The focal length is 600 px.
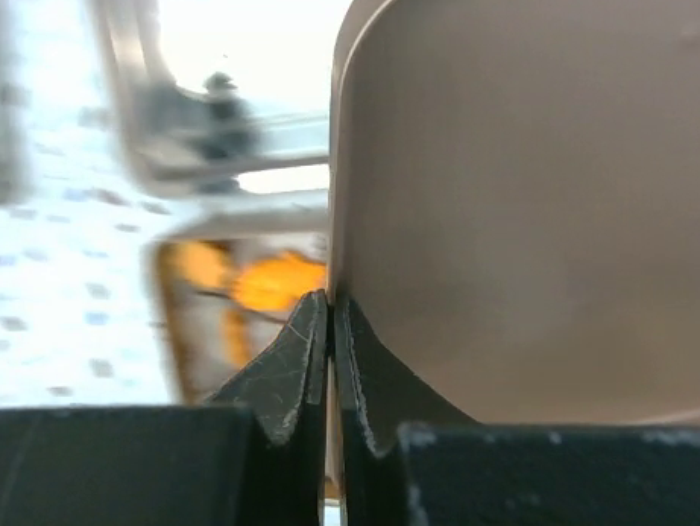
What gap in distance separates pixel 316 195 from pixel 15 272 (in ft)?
0.955

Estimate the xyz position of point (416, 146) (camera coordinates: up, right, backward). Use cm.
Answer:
(2.7, 1.6, -13.9)

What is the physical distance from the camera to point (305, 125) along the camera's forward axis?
38.1 cm

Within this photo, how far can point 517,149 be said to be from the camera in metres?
0.145

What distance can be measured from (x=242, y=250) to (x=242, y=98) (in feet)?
0.331

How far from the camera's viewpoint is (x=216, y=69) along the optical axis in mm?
390

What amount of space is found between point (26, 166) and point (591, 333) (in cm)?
44.8

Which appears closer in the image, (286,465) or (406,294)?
(286,465)

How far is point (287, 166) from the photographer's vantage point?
0.393m

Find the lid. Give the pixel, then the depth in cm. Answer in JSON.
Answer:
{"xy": [568, 166], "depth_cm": 14.9}

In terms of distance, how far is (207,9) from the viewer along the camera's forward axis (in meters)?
0.379

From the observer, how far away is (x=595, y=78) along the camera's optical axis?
0.138 metres

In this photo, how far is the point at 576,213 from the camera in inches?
6.17

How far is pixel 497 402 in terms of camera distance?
7.40 inches

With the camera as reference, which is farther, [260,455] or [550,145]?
[550,145]

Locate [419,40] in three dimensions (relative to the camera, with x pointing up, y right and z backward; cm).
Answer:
(4.8, 1.5, -12.6)

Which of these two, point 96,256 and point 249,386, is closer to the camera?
point 249,386

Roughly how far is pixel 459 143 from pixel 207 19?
298 millimetres
